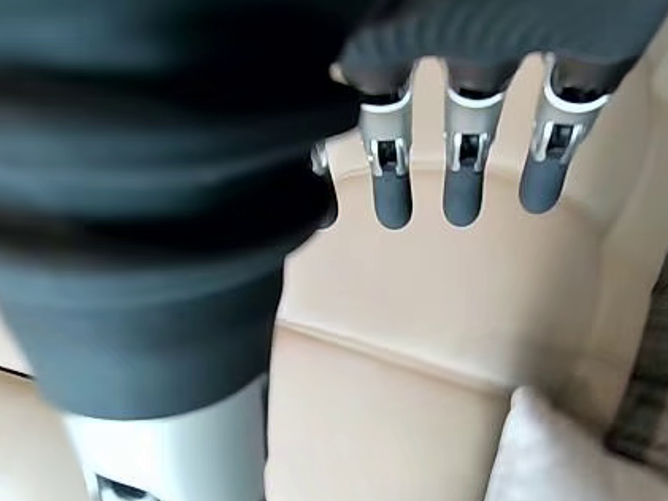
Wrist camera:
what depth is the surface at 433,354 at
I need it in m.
roughly 0.413 m
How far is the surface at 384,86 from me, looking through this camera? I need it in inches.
roughly 4.7 in
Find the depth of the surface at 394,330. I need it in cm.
roughly 43.8 cm
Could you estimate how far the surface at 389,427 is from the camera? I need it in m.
roughly 0.406 m
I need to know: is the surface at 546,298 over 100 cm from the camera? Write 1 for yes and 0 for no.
0
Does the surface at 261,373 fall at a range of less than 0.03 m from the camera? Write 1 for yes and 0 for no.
0
